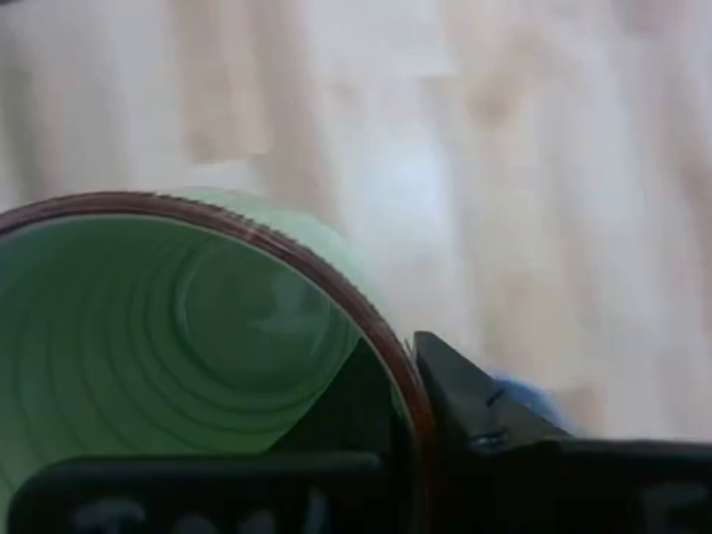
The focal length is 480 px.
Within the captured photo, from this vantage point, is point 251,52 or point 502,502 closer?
point 502,502

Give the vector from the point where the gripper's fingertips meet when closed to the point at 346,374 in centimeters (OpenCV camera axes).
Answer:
(-0.9, 0.0, -2.6)

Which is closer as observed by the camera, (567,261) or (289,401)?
(289,401)

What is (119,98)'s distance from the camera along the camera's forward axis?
0.979 feet

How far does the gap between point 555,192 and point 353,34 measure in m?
0.17

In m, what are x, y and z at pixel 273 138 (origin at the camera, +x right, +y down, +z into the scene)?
(-0.052, -0.081, 0.304)

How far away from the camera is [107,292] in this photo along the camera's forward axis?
0.419 feet

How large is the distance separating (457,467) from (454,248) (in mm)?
249

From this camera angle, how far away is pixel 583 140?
0.32m

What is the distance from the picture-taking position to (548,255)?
31.3cm

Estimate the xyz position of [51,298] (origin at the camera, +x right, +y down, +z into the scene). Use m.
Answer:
(-0.073, 0.008, 0.113)

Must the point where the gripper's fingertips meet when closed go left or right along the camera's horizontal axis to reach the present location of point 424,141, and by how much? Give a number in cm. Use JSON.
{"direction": "right", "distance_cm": 3.7}

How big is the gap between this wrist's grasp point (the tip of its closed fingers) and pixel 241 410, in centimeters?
6.4

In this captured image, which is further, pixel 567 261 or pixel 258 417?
pixel 567 261

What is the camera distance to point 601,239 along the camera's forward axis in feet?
1.04

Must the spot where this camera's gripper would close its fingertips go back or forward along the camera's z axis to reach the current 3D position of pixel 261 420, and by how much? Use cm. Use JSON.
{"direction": "forward", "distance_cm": 3.8}

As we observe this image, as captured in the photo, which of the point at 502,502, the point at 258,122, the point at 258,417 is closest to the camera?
the point at 502,502

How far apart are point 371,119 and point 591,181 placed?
0.15m

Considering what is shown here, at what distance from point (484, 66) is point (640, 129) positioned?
0.11 metres

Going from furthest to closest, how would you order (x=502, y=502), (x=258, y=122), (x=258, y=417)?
(x=258, y=122)
(x=258, y=417)
(x=502, y=502)

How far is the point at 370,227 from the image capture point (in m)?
0.31

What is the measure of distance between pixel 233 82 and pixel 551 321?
0.25 m

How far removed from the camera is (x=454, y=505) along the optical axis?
7.1 centimetres

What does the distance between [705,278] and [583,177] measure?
104 mm

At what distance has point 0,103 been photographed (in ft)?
0.96

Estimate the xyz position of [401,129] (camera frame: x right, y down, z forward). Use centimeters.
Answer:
(2.9, -8.8, 31.0)

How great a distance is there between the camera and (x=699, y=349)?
31.8 centimetres
